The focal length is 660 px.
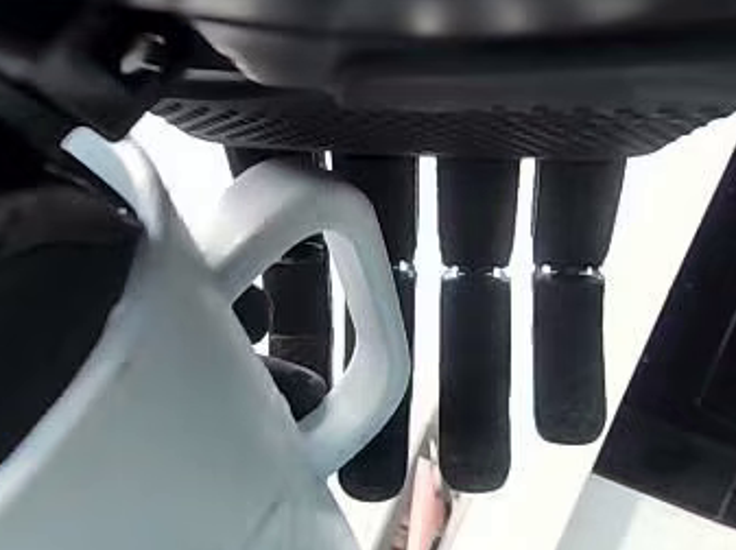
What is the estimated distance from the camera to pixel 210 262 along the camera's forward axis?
0.279ft

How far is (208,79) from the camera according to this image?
7.9 centimetres

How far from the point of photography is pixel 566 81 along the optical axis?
0.060m

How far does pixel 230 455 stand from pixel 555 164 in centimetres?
7.3

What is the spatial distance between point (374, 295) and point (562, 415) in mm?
55

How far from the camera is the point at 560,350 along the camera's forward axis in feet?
0.452

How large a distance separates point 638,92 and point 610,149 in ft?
0.117

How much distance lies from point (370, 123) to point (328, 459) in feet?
0.191

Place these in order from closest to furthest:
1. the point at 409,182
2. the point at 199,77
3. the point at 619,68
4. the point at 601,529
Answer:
1. the point at 619,68
2. the point at 199,77
3. the point at 409,182
4. the point at 601,529

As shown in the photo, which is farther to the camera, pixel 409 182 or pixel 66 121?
pixel 409 182

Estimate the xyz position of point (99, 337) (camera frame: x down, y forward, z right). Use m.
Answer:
(0.006, 0.066, -0.025)

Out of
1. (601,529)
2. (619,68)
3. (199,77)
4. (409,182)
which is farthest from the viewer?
(601,529)

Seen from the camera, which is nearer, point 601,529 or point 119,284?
point 119,284

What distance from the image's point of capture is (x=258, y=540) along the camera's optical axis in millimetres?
79

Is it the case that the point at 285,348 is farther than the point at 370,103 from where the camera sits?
Yes

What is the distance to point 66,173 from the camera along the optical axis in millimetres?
66

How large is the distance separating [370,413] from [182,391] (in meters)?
0.052

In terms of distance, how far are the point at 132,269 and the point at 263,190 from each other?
3.3 centimetres

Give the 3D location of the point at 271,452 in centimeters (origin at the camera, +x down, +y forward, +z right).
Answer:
(2.1, 8.1, -1.1)

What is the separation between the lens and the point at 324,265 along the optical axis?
0.480 feet

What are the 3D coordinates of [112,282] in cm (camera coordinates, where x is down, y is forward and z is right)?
(0.1, 6.7, -2.4)

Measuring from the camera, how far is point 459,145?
0.095 meters

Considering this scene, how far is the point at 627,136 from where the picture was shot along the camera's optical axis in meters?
0.087
